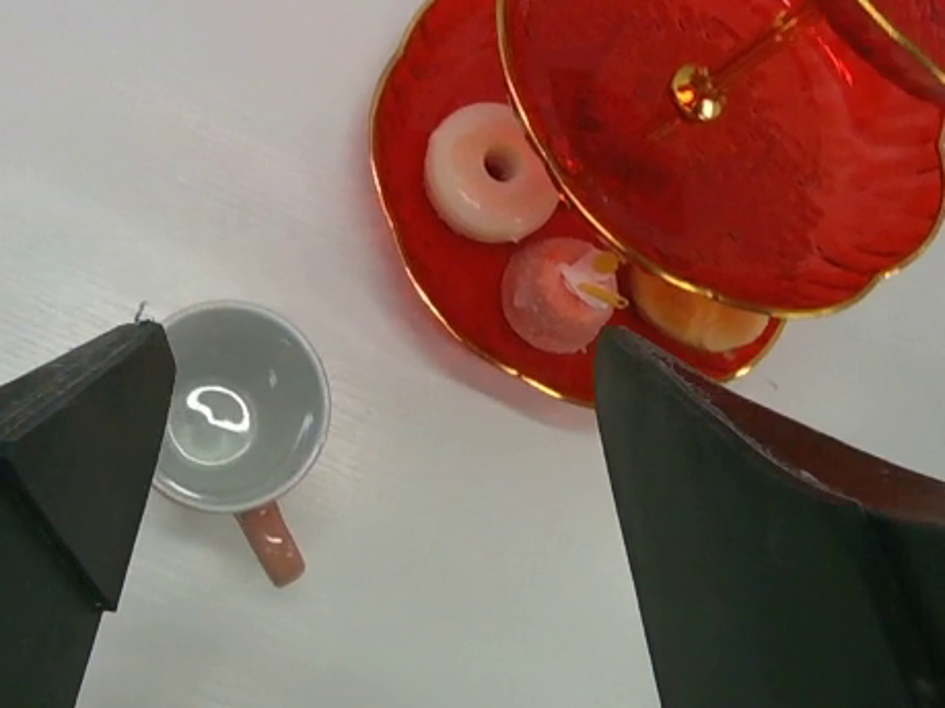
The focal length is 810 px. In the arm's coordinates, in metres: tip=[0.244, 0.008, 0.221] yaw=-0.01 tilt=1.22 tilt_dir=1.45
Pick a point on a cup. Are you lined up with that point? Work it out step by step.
Cup: pixel (248, 408)
Spot straight below the gripper: (279, 419)
Error right in the image ~ -0.010 m
Error up in the image ~ 0.005 m
Image right, in the arm's axes = (cos(yaw), sin(yaw)) = (cos(-0.01), sin(-0.01)) = (1.000, -0.010)
Image up, in the arm's axes = (-sin(yaw), cos(yaw)) = (0.010, 1.000)
Move = error right * image right + error up * image up = -0.010 * (1.000, -0.010) + 0.005 * (0.010, 1.000) = (-0.010, 0.005) m
New position = tip + move = (0.244, 0.008) + (-0.010, 0.005) = (0.234, 0.013) m
Distance to move = sqrt((-0.010)**2 + 0.005**2) = 0.011 m
Lined up (within 0.02 m)? 0.011 < 0.02, so yes
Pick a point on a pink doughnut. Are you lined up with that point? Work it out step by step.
Pink doughnut: pixel (491, 190)
Spot straight below the gripper: (279, 419)
Error right in the image ~ 0.096 m
Error up in the image ~ 0.112 m
Image right, in the arm's axes = (cos(yaw), sin(yaw)) = (cos(-0.01), sin(-0.01)) = (1.000, -0.010)
Image up, in the arm's axes = (-sin(yaw), cos(yaw)) = (0.010, 1.000)
Move = error right * image right + error up * image up = 0.096 * (1.000, -0.010) + 0.112 * (0.010, 1.000) = (0.097, 0.111) m
New position = tip + move = (0.244, 0.008) + (0.097, 0.111) = (0.341, 0.119) m
Distance to move = sqrt(0.097**2 + 0.111**2) = 0.147 m
Lined up (within 0.02 m)? 0.147 >= 0.02, so no
